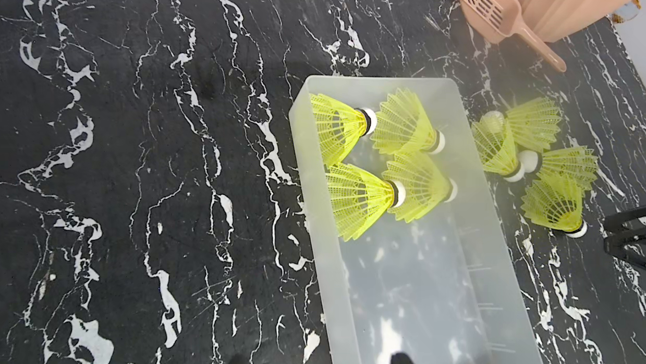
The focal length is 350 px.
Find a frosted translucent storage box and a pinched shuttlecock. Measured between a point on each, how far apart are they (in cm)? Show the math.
Frosted translucent storage box: at (418, 287), depth ≈ 34.2 cm
Pinched shuttlecock: at (345, 124), depth ≈ 29.9 cm
Gap in the image plane ≈ 16.2 cm
Depth gap = 34.2 - 29.9 = 4.3 cm
Total distance = sqrt(gap in the image plane^2 + depth gap^2) = sqrt(16.2^2 + 4.3^2) = 16.8 cm
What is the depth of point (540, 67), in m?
0.526
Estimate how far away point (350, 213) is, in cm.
30.2
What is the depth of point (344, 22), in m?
0.411
